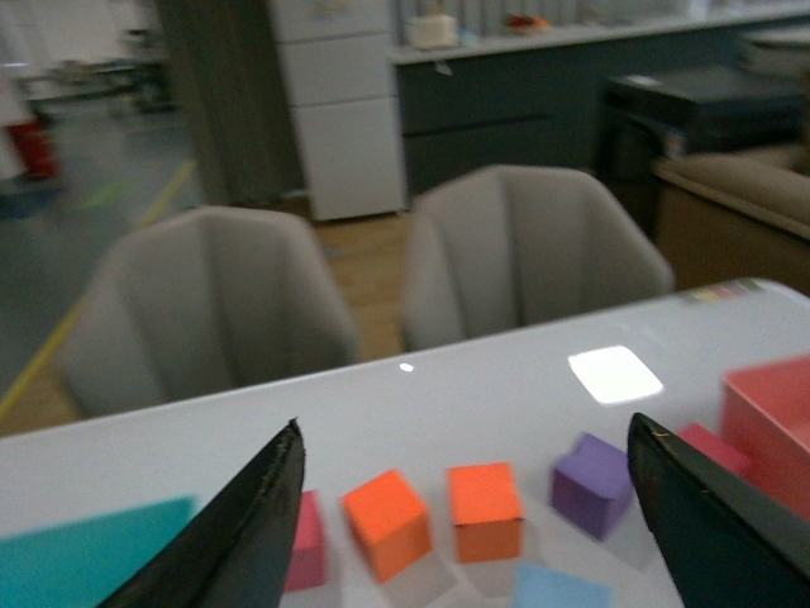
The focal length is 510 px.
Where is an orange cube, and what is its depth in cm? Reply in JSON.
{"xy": [386, 513], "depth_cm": 43.1}
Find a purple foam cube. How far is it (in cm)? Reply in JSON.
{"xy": [591, 487], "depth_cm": 43.6}
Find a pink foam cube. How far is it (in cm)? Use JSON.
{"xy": [724, 450], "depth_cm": 45.6}
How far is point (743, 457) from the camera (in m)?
0.447
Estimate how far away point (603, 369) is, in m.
0.661
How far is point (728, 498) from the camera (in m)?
0.074
